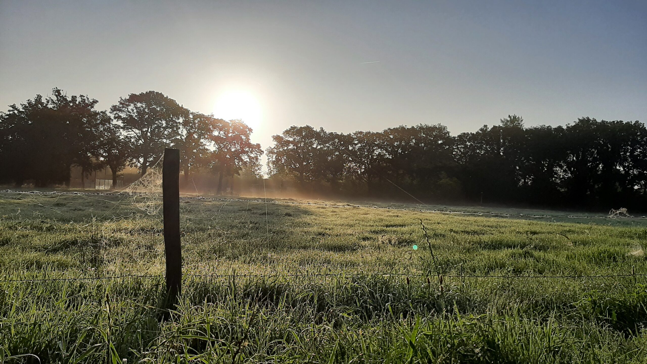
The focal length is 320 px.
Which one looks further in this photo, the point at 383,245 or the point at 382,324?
the point at 383,245

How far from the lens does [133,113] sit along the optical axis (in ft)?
128

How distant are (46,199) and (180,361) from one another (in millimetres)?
17555

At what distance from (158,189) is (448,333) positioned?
14.5ft

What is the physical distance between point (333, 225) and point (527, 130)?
43287mm

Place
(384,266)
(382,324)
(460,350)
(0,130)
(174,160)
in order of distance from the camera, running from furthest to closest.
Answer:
(0,130)
(384,266)
(174,160)
(382,324)
(460,350)

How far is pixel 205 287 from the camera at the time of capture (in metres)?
3.20

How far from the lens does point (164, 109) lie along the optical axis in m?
39.7

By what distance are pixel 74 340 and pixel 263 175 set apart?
1349 centimetres

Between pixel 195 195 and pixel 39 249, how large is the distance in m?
25.7

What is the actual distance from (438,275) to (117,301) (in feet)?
10.3

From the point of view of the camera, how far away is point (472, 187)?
42.1 meters

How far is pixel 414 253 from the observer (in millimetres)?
5926

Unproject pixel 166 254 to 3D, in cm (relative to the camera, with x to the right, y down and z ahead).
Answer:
(-144, 66, 292)

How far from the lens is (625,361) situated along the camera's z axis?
219 centimetres

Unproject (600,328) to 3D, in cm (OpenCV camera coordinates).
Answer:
(236, 125, 271)

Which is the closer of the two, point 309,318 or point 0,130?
point 309,318

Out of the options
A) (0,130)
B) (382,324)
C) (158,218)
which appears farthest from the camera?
(0,130)

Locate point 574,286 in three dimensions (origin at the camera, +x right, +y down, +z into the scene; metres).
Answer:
(2.94, 1.23, 3.73)

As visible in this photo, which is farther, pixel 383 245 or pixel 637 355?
pixel 383 245

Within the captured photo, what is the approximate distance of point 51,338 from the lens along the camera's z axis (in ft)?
7.07

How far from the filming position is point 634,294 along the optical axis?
319 cm

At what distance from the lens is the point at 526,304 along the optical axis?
3184 millimetres
